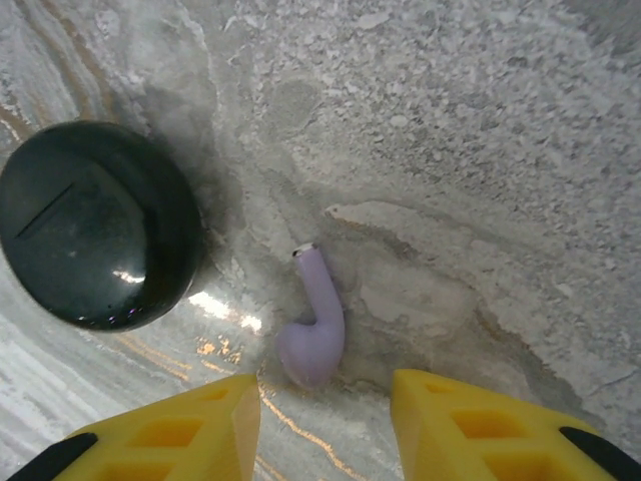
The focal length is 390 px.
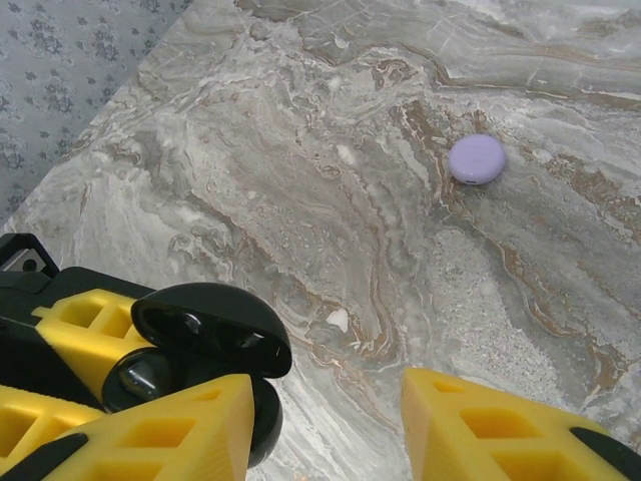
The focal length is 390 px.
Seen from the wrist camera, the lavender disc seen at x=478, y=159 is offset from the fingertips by 14.0 cm right.
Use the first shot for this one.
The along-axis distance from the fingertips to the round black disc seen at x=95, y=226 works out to 0.7 cm.
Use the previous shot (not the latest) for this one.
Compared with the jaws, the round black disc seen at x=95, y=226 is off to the left.
